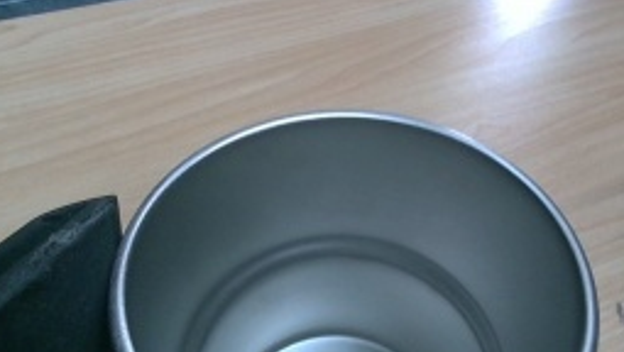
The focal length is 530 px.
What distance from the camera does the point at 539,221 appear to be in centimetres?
9.3

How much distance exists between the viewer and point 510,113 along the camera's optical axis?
25.4 centimetres

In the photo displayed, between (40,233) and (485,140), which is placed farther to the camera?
(485,140)

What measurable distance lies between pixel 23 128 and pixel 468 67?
8.71 inches

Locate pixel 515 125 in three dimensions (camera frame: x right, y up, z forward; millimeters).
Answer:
(95, 23, 247)

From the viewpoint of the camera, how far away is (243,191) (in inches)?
4.16

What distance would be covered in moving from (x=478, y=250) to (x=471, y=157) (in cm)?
1.9

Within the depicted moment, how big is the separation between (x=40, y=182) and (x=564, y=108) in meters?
0.241

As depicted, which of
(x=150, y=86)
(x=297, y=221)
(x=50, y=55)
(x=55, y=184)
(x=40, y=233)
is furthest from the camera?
(x=50, y=55)

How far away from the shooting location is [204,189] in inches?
3.93

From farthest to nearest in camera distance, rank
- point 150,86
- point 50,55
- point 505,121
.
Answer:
point 50,55, point 150,86, point 505,121

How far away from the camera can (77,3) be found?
5.391 ft

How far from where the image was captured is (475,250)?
10.6 cm

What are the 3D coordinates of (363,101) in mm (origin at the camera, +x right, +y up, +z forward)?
(25, 36, 261)

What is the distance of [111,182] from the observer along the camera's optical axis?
8.74 inches

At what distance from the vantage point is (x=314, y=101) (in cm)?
26.1

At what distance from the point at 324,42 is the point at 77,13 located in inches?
5.93

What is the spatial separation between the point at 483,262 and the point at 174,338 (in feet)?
0.203

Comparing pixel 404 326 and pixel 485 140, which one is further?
pixel 485 140

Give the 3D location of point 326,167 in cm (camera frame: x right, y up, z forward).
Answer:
(0.3, 0.2, 11.1)

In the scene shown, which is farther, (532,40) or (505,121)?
(532,40)

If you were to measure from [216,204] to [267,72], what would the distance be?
0.613 feet

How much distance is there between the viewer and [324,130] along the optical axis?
106 millimetres
